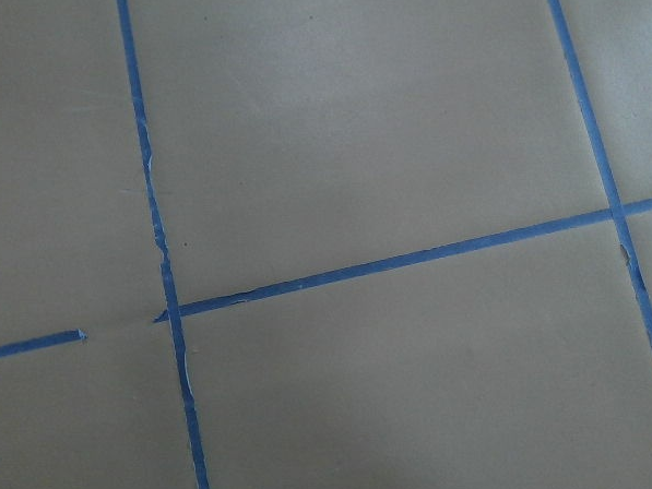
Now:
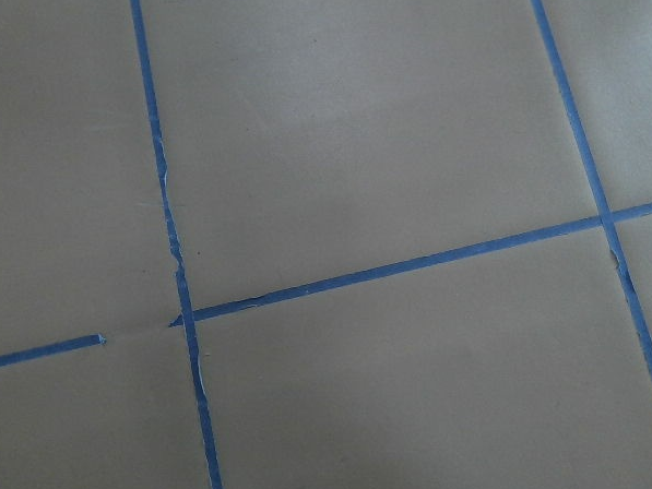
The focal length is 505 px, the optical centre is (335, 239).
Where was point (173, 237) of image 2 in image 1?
[158, 227]
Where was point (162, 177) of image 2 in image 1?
[146, 162]
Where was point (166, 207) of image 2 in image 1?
[151, 195]
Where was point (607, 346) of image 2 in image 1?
[616, 346]
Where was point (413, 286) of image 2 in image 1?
[413, 281]
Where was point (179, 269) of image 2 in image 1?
[164, 261]
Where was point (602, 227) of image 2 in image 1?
[612, 221]
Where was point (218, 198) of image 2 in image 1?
[207, 185]
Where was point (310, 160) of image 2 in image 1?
[305, 147]
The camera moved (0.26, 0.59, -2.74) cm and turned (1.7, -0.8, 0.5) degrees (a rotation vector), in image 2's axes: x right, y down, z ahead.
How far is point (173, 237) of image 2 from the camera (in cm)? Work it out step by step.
In image 1: (158, 227)
Lens distortion: small
Corrected for the turn = (158, 227) rotated by (-1.7, 0.8, -0.5) degrees = (166, 244)
Disparity in x = 166 - 173 = -7 px, too small to triangulate
Depth ~ 48.2 cm
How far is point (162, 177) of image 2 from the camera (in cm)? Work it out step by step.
In image 1: (146, 162)
Lens distortion: small
Corrected for the turn = (146, 162) rotated by (-1.7, 0.8, -0.5) degrees = (154, 179)
Disparity in x = 154 - 162 = -8 px, too small to triangulate
Depth ~ 49.3 cm
